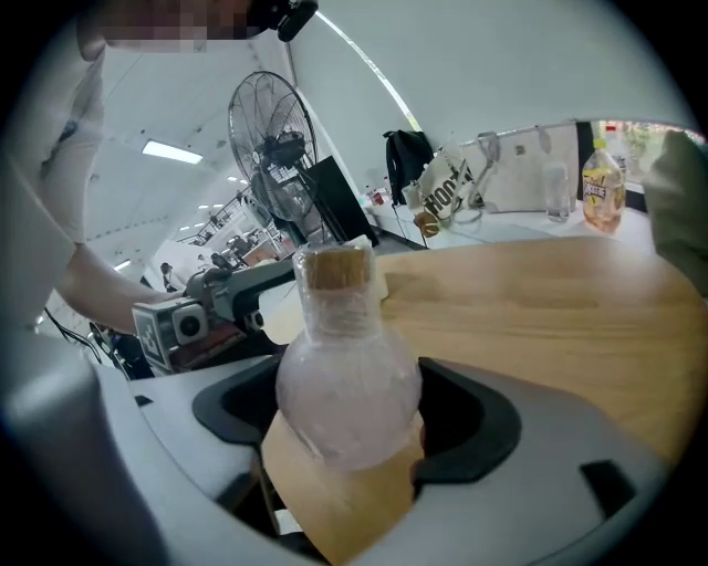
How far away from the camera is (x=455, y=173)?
0.579 meters

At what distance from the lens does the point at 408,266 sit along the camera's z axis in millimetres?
360

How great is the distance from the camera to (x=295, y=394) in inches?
2.80

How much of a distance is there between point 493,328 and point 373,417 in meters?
0.178

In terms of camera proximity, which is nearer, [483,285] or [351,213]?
[483,285]

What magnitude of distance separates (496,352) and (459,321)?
6.1 cm

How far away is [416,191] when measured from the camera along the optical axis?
65.4cm

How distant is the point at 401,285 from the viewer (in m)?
0.321

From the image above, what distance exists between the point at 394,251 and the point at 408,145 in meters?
0.974

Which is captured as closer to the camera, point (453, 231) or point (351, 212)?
point (453, 231)

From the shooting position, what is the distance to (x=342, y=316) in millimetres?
75

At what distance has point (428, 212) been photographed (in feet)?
2.191

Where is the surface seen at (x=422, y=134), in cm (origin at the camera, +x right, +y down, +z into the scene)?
(40.1, -87.0, 76.4)

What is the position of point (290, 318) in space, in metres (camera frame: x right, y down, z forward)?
(-0.184, 0.109, 0.459)

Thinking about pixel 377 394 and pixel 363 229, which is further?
pixel 363 229

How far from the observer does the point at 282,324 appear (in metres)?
0.455

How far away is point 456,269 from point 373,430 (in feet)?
0.935

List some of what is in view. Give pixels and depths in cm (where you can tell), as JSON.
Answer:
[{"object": "cork", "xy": [333, 266]}, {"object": "standing fan", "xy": [271, 145], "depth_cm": 65.7}]
